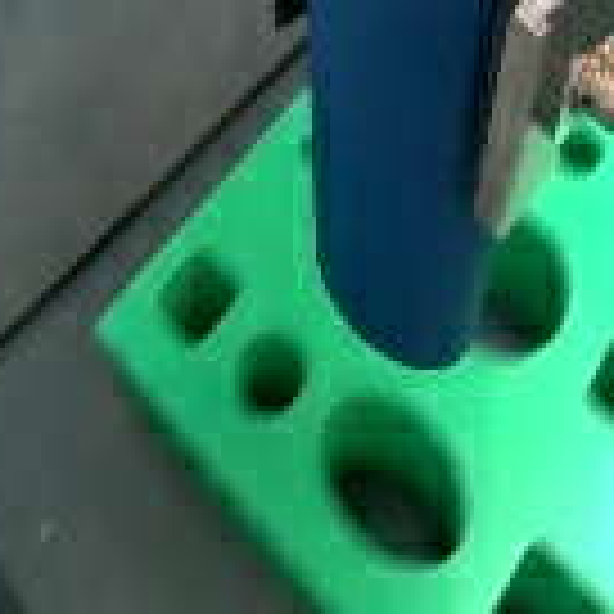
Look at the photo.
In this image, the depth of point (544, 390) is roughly 0.250 metres.
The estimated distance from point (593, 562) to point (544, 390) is 0.046 metres.
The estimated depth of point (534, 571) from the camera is 0.239 metres.
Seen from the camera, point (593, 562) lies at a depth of 0.225 metres.
